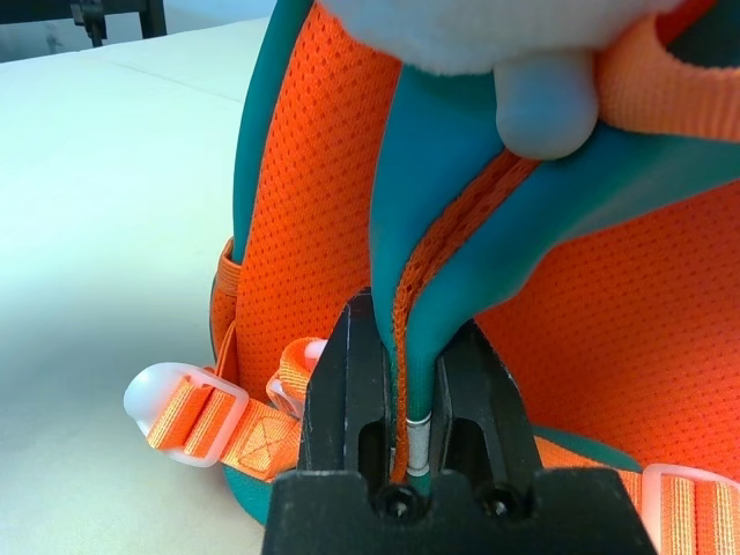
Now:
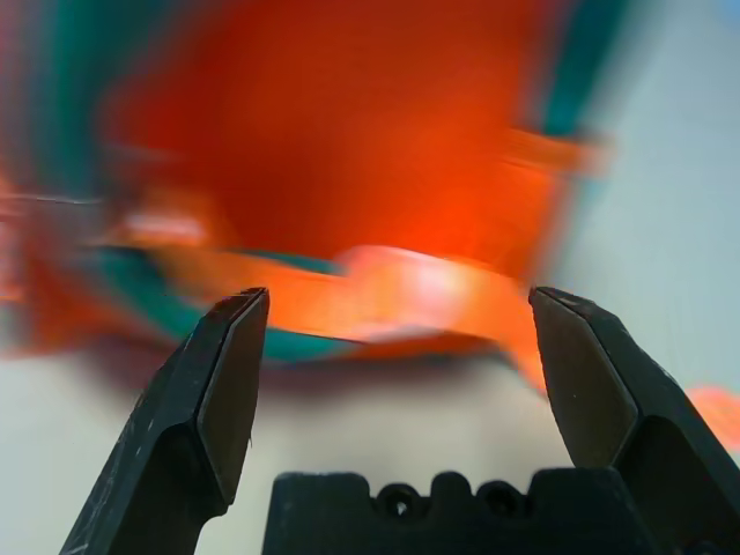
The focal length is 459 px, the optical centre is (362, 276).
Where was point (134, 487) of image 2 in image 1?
on the gripper
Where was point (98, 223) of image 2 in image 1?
hidden
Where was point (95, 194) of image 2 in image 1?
hidden
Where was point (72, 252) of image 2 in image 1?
hidden
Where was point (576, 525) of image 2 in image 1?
on the gripper
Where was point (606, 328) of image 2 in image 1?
on the gripper
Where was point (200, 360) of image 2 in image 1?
on the gripper
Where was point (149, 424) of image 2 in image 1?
on the gripper
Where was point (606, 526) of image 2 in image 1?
on the gripper
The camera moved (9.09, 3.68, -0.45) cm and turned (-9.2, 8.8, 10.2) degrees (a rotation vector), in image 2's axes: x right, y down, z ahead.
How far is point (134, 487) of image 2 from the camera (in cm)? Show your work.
Match in image 1: it moves with the camera, so can't triangulate
Depth: about 6.4 cm
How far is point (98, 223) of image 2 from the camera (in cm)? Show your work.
Match in image 1: hidden, so can't triangulate
Depth: about 19.0 cm
